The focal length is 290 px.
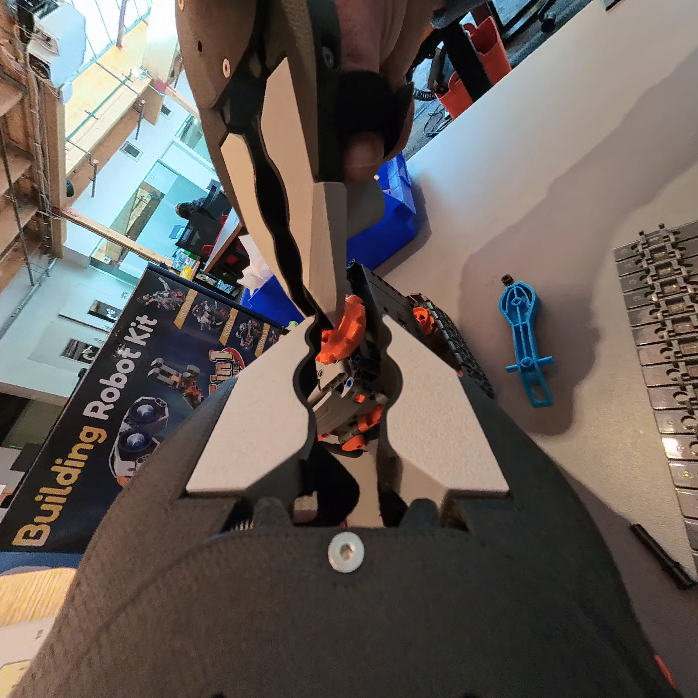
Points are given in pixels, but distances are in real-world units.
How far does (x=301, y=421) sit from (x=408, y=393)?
0.032 m

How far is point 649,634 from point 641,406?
0.100 metres

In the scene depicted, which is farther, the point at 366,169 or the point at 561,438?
the point at 561,438

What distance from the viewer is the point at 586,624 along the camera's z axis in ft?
0.139

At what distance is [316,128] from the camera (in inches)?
4.03

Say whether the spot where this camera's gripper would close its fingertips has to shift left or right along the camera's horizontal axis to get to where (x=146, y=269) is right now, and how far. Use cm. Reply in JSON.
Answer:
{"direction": "left", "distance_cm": 21.0}

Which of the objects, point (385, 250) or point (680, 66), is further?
point (385, 250)

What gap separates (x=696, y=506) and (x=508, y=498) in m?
0.142

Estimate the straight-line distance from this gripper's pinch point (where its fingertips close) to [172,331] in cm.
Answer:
23.8

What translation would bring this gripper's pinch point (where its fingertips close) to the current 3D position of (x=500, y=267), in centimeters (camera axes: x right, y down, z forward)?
(13.2, -5.6, 10.5)

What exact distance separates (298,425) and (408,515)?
0.034 metres

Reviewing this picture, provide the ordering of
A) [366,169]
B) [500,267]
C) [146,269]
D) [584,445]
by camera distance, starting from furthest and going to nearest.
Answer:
1. [146,269]
2. [500,267]
3. [584,445]
4. [366,169]

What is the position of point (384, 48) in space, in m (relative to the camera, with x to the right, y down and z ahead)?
(0.016, -0.133, 0.130)

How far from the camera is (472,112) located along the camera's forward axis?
389 millimetres

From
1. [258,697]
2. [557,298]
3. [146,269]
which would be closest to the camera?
[258,697]

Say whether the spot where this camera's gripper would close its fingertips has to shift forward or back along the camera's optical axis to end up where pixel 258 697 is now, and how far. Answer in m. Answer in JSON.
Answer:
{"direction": "back", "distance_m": 0.115}

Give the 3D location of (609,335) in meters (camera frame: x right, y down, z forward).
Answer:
(0.159, -0.009, 0.179)

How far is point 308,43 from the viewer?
3.67 inches

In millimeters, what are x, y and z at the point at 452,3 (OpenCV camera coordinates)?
(53, -176, 149)

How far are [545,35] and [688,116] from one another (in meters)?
2.205

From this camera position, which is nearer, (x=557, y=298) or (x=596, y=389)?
(x=596, y=389)

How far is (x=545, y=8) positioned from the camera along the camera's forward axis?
154.3 cm

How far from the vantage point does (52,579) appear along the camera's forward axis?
0.192m

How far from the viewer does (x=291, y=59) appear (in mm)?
100

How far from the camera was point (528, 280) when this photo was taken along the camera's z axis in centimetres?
23.2

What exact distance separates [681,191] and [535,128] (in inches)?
6.63

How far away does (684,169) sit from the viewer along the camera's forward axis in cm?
18.4
